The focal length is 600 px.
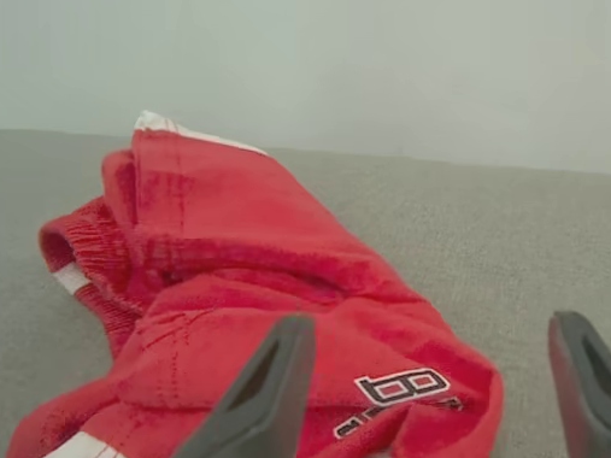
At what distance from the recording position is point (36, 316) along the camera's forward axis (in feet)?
1.056

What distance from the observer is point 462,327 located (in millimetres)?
262

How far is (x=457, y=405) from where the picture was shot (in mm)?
175

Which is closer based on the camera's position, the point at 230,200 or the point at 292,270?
the point at 292,270

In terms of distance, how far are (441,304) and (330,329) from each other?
90 millimetres

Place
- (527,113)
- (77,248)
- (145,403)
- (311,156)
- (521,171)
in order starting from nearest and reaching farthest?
(145,403)
(77,248)
(521,171)
(311,156)
(527,113)

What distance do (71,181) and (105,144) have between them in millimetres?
78

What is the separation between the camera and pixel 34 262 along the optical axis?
1.200ft

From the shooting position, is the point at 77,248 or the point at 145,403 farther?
the point at 77,248

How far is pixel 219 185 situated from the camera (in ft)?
1.003

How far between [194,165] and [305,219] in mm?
65

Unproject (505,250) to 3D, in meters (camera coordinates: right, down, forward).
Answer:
(0.108, 0.011, 0.310)

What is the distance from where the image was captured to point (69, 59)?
2.395 ft

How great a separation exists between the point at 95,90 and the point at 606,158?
1.832ft

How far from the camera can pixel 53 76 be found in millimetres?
754

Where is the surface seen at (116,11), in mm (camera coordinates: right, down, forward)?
(-186, -219, 671)

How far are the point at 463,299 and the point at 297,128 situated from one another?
1.328 feet

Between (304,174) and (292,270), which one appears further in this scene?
(304,174)

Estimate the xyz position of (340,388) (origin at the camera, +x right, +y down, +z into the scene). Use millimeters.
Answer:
(11, 50, 186)

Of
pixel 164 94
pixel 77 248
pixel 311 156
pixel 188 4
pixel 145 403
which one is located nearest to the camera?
pixel 145 403

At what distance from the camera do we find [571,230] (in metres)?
0.318

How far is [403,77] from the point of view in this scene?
0.569 m

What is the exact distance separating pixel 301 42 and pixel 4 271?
0.348 metres
